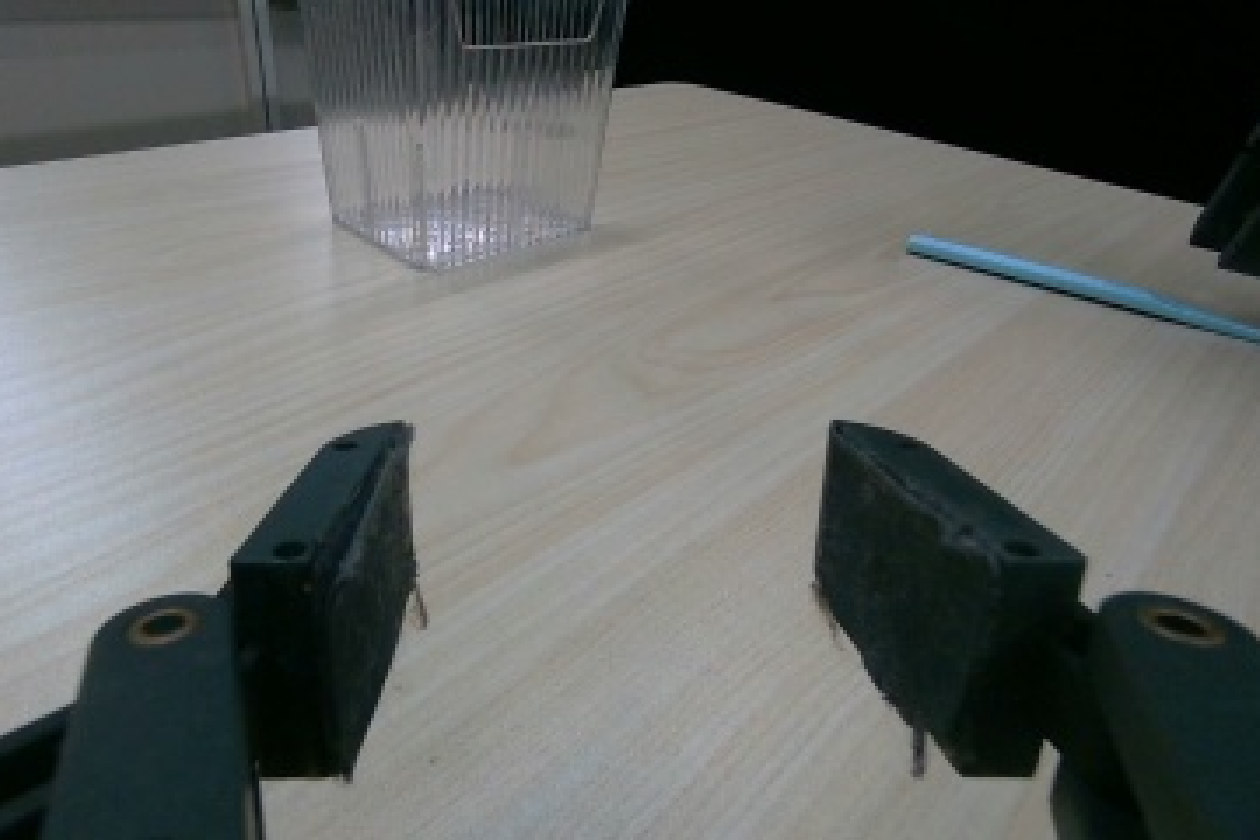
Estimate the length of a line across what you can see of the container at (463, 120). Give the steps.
Actual size ~ 12.0 cm
Edge pixels: (320, 134), (603, 134)
Size in the image = 603 - 320 = 283 px
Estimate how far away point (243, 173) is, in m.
0.397
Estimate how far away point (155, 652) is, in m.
0.060
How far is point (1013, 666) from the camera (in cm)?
6.9
